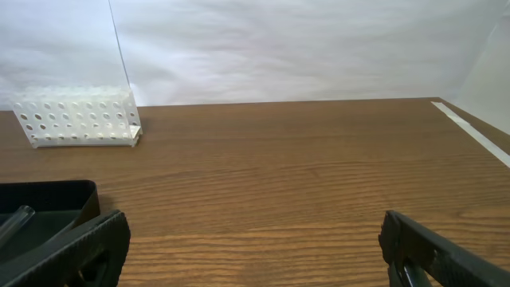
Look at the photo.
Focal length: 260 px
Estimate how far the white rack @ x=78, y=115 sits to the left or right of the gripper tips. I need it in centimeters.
Best guess: 31.0 cm left.
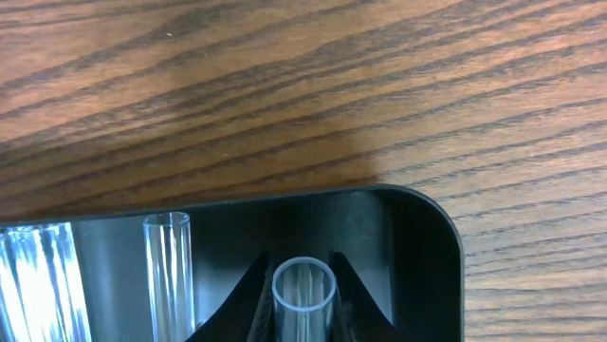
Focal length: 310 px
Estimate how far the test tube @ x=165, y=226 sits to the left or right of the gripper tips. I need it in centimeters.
Best guess: 6.1 cm left.
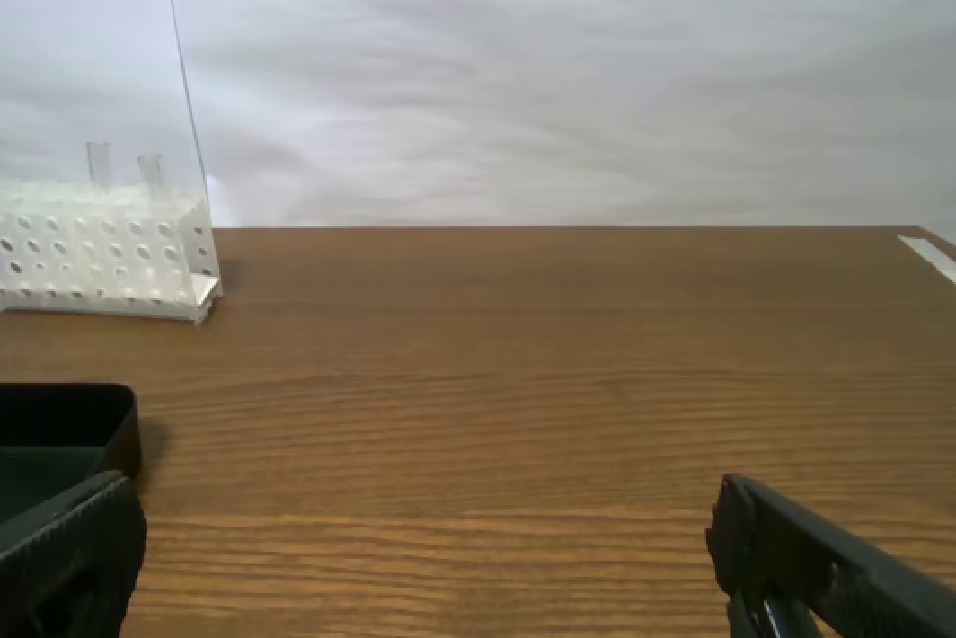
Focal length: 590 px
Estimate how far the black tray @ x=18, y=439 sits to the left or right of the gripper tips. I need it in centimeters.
Best guess: 24.9 cm left.
